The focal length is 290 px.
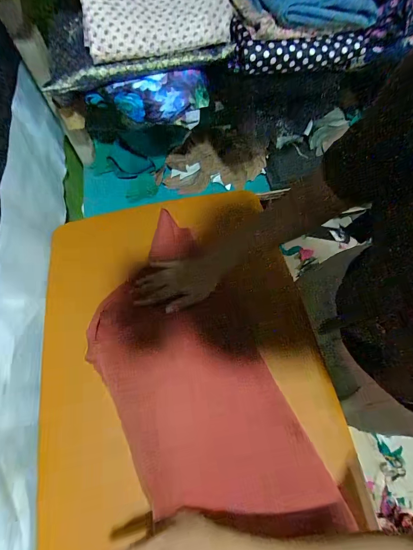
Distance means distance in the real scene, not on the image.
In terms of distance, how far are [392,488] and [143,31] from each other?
144.6 centimetres

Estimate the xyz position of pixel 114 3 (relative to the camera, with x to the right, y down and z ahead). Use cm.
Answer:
(-15.3, -45.3, 46.0)

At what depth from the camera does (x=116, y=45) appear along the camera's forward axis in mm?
467

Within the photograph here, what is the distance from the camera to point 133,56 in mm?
488

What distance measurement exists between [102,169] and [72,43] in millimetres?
328

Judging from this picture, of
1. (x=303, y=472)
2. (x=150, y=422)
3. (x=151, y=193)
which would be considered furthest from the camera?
(x=151, y=193)

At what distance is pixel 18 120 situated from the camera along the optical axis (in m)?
0.588

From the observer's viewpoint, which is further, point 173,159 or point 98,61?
point 173,159

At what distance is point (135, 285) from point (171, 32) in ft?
1.434

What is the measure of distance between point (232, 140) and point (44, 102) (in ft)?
1.604

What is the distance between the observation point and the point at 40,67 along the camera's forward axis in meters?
0.587

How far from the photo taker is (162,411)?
46.6 centimetres

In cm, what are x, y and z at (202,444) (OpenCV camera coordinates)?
(-0.6, 25.1, 44.5)

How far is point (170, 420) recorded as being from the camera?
46.2cm

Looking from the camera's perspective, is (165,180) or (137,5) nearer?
(137,5)

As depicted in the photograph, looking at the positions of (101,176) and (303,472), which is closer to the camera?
(303,472)

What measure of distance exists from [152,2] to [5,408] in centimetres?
71.7

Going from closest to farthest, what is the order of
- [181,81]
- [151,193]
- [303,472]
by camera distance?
[303,472] → [181,81] → [151,193]

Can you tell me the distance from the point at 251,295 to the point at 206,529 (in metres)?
0.334

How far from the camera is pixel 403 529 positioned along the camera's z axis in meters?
0.957

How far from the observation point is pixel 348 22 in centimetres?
47.6

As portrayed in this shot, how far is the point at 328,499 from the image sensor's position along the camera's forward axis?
15.05 inches

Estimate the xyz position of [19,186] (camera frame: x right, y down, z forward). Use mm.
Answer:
(-391, -187, 598)
